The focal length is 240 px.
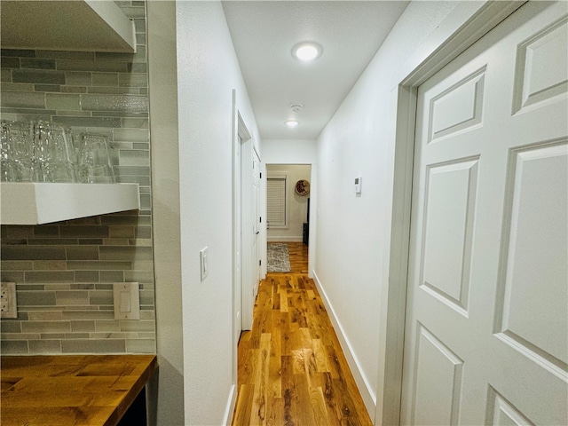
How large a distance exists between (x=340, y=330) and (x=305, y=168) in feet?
17.7

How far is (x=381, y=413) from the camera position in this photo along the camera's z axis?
134cm

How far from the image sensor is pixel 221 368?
4.18ft

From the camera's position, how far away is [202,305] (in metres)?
0.96

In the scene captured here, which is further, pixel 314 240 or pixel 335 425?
pixel 314 240

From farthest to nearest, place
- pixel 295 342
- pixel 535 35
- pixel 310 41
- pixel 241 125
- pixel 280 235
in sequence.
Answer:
pixel 280 235
pixel 295 342
pixel 241 125
pixel 310 41
pixel 535 35

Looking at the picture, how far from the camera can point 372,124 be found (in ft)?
5.19

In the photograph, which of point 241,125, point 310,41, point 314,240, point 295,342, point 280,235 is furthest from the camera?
point 280,235

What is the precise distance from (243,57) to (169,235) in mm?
1410

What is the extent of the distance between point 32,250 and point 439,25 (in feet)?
5.30

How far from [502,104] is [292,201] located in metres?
6.45

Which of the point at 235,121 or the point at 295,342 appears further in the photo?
the point at 295,342

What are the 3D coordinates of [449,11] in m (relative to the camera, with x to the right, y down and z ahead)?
(0.61, -0.74, 0.86)

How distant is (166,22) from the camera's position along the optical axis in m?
0.70

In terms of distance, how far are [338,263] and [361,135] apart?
4.22 ft

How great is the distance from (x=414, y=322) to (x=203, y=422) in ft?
3.51

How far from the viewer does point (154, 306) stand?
2.46ft

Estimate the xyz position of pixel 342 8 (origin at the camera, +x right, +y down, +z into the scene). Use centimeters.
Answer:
(28, -99, 114)

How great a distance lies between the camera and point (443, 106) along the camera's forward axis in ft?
3.33

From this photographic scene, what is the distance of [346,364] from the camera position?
200 cm

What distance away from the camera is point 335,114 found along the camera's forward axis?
263 cm

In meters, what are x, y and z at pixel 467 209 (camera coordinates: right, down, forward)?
(0.69, -0.01, 0.88)

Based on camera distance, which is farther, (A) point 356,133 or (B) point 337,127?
(B) point 337,127
